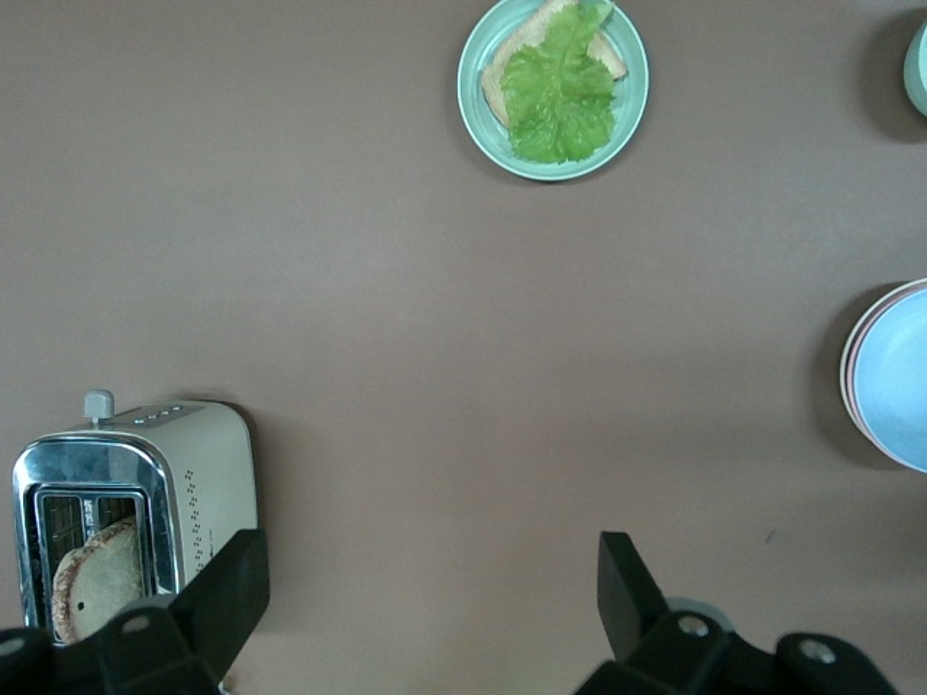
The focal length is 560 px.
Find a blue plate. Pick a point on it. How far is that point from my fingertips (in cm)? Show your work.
Where the fingertips would meet: at (432, 565), depth ≈ 16.4 cm
Blue plate: at (890, 372), depth ≈ 59.6 cm
Ahead = object depth − fingertip depth = 59.6 − 16.4 = 43.2 cm
Right of the fingertips ≈ 46.3 cm
Down from the fingertips ≈ -4.2 cm
Straight-line distance = √(ahead² + right² + down²) = √(43.2² + 46.3² + (-4.2)²) = 63.5 cm
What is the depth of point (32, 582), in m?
0.513
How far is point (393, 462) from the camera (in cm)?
65.6
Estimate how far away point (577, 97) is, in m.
0.574
